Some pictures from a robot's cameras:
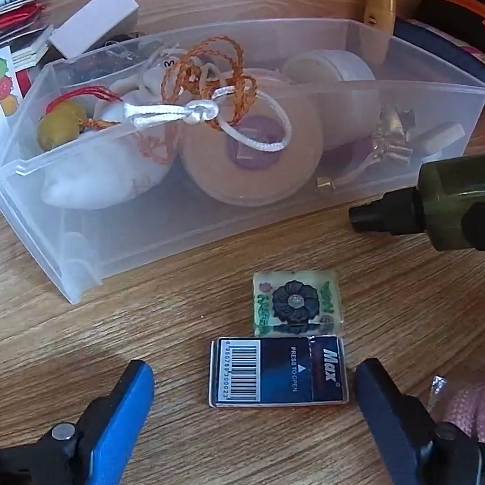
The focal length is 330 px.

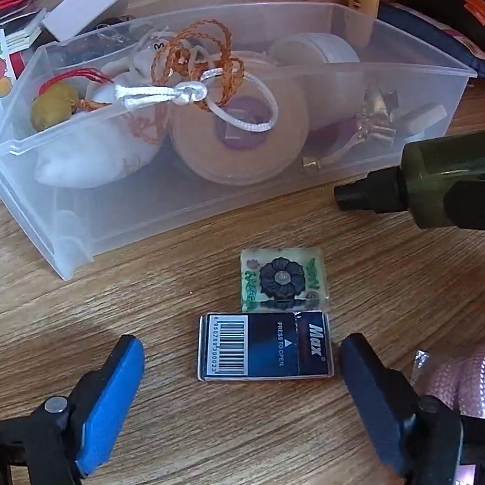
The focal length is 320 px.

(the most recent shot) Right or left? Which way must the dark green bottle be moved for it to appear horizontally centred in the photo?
left
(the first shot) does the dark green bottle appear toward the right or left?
right
